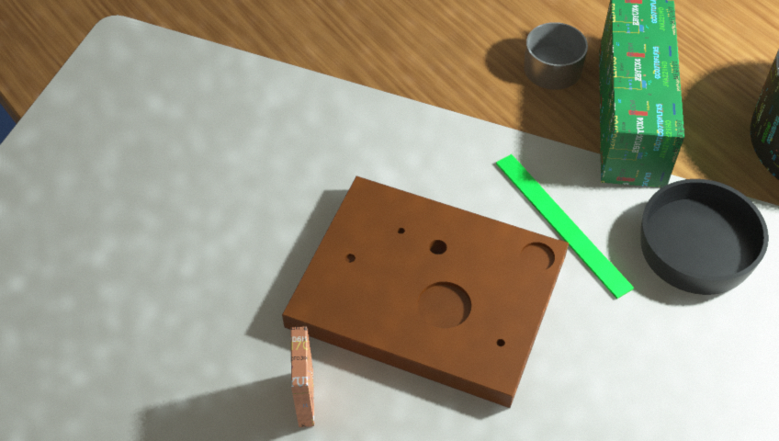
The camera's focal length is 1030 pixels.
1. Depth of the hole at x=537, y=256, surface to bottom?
Roughly 4 mm.
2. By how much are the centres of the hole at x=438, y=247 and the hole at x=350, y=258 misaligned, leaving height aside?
Roughly 63 mm.
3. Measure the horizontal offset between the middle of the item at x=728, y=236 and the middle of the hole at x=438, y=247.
Roughly 192 mm.
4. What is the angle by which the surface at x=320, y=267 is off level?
Roughly 0°.
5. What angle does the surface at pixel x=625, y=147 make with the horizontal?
Roughly 90°.
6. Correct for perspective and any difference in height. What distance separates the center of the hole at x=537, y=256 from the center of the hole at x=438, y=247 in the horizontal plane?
Roughly 71 mm.
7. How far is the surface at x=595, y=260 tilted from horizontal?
Roughly 0°.
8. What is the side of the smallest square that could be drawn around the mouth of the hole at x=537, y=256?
Roughly 25 mm.
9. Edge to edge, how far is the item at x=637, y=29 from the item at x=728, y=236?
Roughly 11 mm.
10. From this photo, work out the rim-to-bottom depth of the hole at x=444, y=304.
Roughly 4 mm.
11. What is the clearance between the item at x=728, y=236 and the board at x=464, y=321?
Roughly 54 mm.
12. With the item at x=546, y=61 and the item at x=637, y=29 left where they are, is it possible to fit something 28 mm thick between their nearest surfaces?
Nope.
